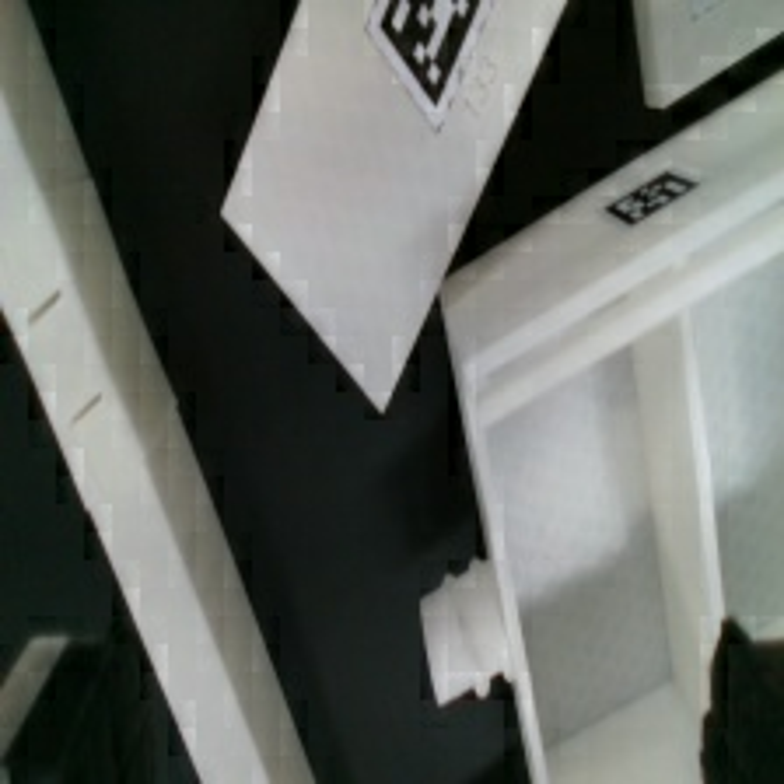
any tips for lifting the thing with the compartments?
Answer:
keep it level, grip the outer walls
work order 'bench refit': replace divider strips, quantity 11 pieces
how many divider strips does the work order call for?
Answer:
it calls for 11 pieces.
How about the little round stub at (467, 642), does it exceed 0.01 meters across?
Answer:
yes
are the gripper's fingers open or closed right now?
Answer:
it looks open, with the dark fingers far apart at the bottom corners.
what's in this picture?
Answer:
a close view of white parts on a black surface, including a divided tray with a ridged stub on its side, a flat piece with a black and white square tag, and a long pale beam on the left.
